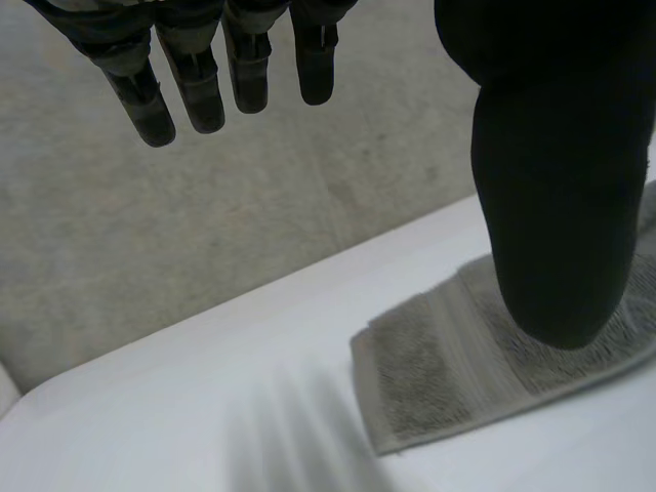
The spot at pixel column 367, row 450 appears at a camera distance of 260 millimeters.
The 3D distance between the spot at pixel column 104, row 458 and the spot at pixel column 380, row 432 comes to 265 millimeters.
The image puts the spot at pixel column 380, row 432 at a depth of 266 millimeters.
A string stretched from the spot at pixel column 367, row 450 to the spot at pixel column 436, row 383 would measure 63 millimeters.
Straight-line distance, the spot at pixel column 472, row 328 to the spot at pixel column 303, row 263: 457 millimeters.
